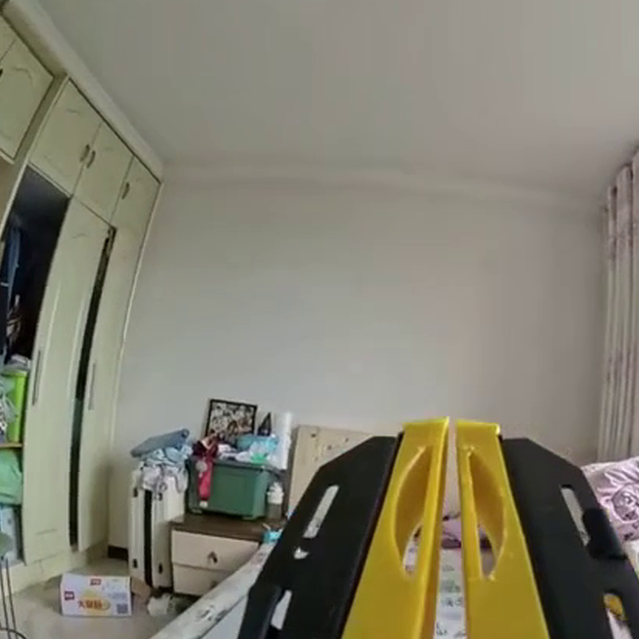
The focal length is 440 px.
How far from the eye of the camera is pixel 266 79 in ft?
8.071

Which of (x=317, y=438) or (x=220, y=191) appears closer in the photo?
(x=317, y=438)

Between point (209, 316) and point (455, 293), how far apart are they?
168.4 centimetres

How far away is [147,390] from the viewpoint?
3.051m

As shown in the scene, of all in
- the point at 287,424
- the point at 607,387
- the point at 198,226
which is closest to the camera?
the point at 607,387

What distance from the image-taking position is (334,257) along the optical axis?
3.052 m

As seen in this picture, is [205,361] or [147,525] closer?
[147,525]

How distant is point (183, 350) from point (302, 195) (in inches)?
53.57

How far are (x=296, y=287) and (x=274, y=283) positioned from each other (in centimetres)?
15.8

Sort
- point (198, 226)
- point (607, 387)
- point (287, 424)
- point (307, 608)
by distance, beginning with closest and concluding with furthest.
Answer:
point (307, 608), point (607, 387), point (287, 424), point (198, 226)

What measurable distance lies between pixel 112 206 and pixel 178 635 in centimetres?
273.4

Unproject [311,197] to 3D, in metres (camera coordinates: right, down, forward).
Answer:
(-0.082, -0.884, 3.230)

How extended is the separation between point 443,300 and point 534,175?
113.0 cm

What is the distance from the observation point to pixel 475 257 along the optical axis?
112.04 inches

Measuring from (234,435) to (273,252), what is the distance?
1.263 meters

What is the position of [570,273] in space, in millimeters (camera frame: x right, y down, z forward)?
(1669, -392, 2684)

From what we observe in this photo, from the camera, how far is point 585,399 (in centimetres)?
240.8

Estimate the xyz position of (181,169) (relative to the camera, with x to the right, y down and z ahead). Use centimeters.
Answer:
(-112.6, -120.5, 348.6)

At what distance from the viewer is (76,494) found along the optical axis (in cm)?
255.1

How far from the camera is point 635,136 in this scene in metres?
2.128

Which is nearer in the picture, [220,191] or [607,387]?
[607,387]

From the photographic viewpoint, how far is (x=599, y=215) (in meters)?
2.770

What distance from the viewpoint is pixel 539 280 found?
2710 mm
